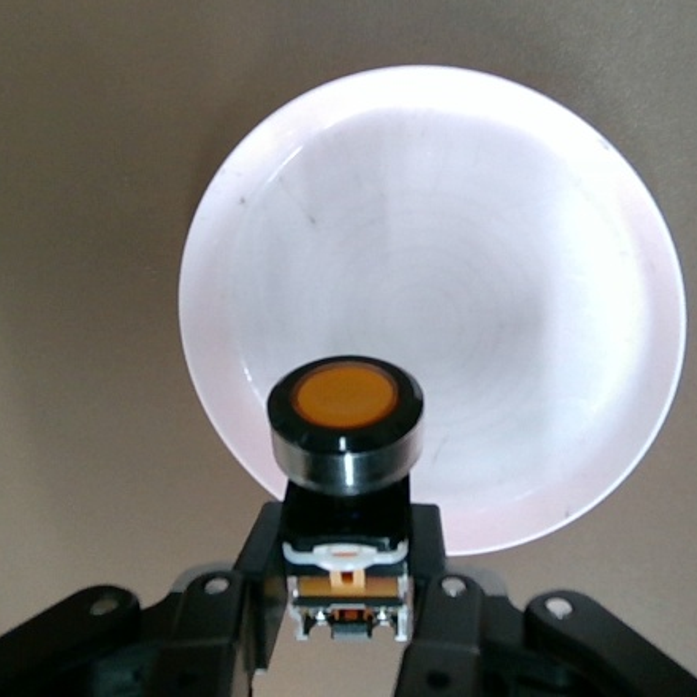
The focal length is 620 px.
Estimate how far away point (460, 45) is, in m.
0.21
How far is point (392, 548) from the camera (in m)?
0.13
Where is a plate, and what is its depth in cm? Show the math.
Location: (431, 220)
Opposite edges: (192, 222), (676, 382)
Span in the image = sqrt((676 - 192)^2 + (382 - 222)^2) = 510 px
Actual span ≈ 18.3 cm
Depth = focal length * actual span / span in the image = 620 * 18.3 / 510 = 22.2 cm
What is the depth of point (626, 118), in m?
0.20
